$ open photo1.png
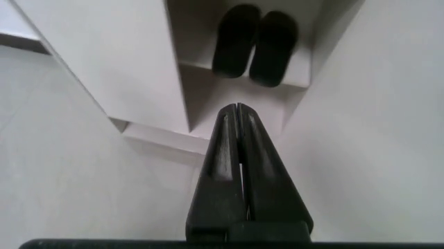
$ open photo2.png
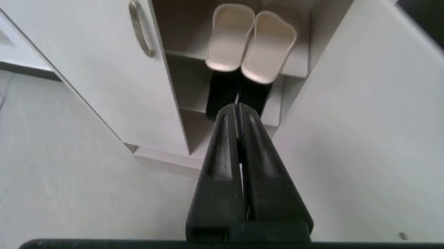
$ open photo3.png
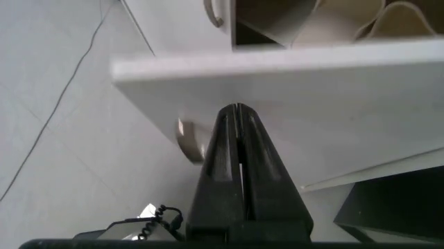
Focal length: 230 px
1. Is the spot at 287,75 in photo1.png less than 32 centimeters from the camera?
No.
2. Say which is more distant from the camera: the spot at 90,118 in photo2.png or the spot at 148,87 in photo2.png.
The spot at 90,118 in photo2.png.
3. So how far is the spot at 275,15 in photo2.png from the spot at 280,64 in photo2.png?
10.7 centimeters.
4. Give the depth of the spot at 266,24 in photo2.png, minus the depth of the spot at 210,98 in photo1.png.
-26.5 centimeters.
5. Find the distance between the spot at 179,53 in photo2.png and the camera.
46.9 centimeters.
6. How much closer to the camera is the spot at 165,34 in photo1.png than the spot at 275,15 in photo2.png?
6.6 centimeters.
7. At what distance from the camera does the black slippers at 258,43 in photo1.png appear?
49.2 centimeters.
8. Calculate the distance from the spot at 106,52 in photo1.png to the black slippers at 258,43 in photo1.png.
32.1 centimeters.
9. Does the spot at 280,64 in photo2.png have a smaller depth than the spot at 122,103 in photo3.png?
Yes.
